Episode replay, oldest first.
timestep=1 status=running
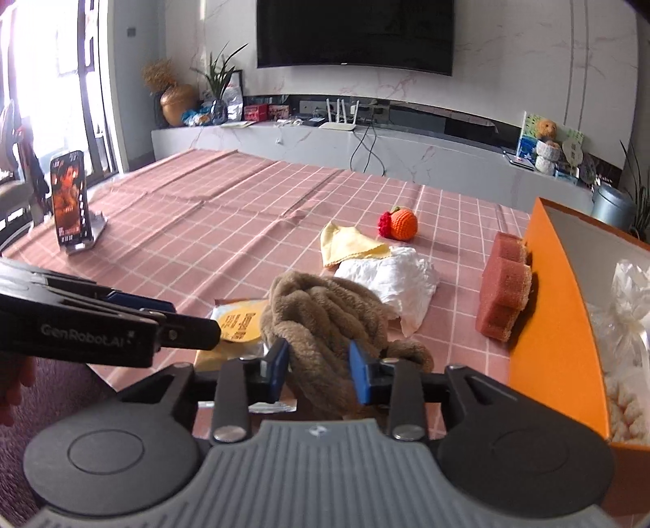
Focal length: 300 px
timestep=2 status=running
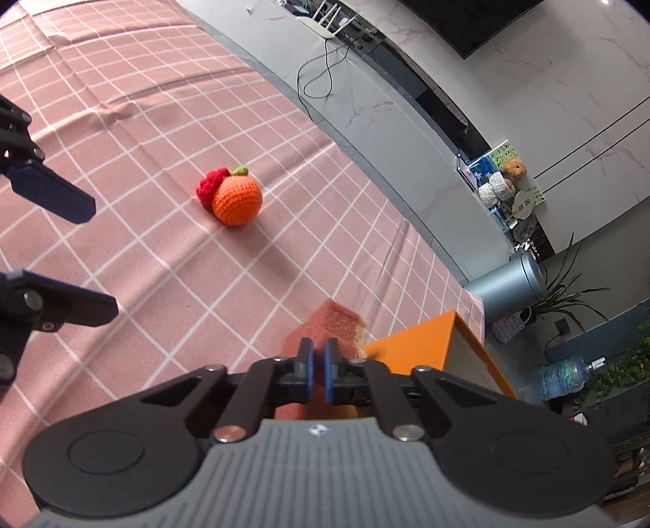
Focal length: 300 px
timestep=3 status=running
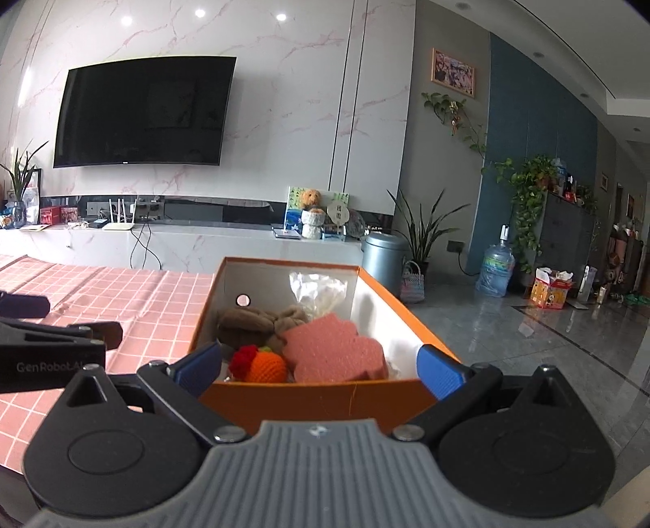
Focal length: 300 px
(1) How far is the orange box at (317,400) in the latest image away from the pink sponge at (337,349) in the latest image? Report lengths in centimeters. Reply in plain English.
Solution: My estimate is 6.9 centimetres.
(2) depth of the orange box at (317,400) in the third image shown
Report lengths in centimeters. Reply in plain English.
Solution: Approximately 19.3 centimetres.
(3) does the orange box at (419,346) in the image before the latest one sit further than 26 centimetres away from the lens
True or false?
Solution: False
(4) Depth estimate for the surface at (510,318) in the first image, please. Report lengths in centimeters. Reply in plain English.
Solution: That's 23.0 centimetres.
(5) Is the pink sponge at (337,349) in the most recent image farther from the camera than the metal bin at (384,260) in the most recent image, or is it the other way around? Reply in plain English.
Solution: The metal bin sits farther back.
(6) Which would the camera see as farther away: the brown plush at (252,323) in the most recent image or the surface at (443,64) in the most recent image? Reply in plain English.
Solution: The surface at (443,64) in the most recent image is more distant.
